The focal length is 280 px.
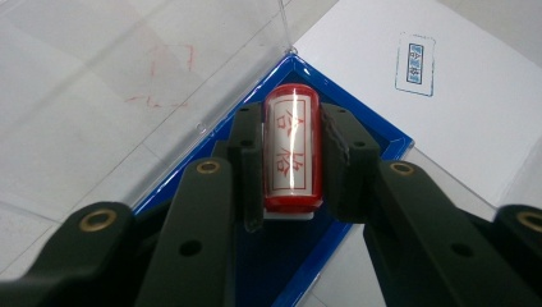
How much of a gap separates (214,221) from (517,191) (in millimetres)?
180

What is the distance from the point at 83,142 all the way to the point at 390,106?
0.179m

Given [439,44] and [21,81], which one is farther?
[439,44]

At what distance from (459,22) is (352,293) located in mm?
191

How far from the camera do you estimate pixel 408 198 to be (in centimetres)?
6.7

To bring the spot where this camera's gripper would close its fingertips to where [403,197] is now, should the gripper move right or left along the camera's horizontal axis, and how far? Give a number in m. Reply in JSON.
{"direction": "right", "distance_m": 0.027}

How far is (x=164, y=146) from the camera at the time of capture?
15.5cm

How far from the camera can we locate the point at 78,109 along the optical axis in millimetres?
159

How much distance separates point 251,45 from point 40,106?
128 millimetres

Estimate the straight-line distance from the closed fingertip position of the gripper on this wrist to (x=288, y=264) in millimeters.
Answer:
58

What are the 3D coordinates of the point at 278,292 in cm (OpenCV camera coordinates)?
(0.3, 6.1, 12.2)

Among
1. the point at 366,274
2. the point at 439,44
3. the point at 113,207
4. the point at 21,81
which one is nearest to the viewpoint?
the point at 113,207

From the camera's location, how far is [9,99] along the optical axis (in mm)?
158

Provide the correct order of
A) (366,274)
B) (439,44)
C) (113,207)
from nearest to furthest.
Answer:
1. (113,207)
2. (366,274)
3. (439,44)

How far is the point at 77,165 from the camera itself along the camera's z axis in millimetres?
149

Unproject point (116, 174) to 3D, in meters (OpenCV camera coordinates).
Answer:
(-0.083, 0.011, 0.149)

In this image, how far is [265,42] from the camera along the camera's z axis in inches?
7.03

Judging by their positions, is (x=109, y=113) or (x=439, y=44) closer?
(x=109, y=113)

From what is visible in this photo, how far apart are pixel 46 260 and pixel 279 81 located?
12.7 cm

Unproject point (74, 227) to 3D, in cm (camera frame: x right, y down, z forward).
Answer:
(-4.2, 1.6, 5.9)

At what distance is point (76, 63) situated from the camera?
16.7 cm

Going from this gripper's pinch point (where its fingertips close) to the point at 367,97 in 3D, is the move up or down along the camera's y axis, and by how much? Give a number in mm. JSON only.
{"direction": "up", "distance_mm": 29}

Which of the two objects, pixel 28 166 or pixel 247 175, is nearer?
pixel 247 175

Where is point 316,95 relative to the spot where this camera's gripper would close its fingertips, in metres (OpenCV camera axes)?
(0.014, -0.019, 0.004)

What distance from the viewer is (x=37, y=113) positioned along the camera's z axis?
0.513ft

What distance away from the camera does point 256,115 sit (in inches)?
4.12

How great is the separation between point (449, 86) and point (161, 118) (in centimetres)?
17.8
